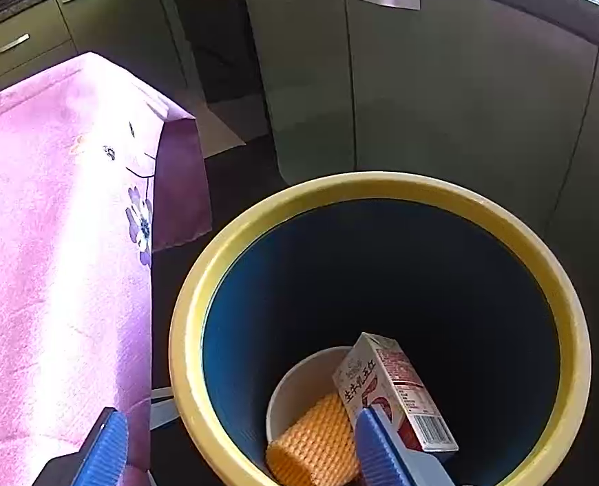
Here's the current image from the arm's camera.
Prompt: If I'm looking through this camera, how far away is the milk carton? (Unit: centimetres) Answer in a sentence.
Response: Relative to the camera, the milk carton sits at a depth of 26.8 cm.

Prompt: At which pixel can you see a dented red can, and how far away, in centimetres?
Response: I don't see any dented red can in this image.

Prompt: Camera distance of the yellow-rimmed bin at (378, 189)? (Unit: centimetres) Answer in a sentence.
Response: The distance from the camera to the yellow-rimmed bin at (378, 189) is 28.5 cm.

